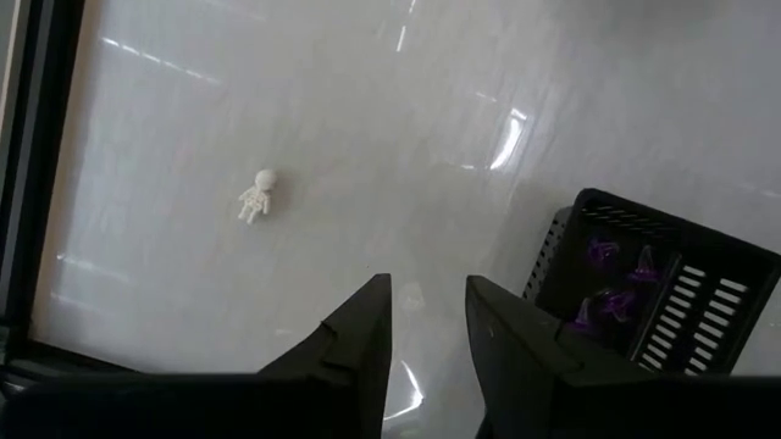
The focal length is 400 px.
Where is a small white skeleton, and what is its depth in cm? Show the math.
Pixel: (256, 199)
Edges: (248, 223), (263, 169)
Size in pixels = sqrt((263 - 248)^2 + (223 - 169)^2) = 56 px
Real size ≈ 3.5 cm
Depth = focal length * real size / size in pixels = 400 * 3.5 / 56 = 25.0 cm
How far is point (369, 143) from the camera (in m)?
0.247
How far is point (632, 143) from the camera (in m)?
0.243
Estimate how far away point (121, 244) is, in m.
0.261
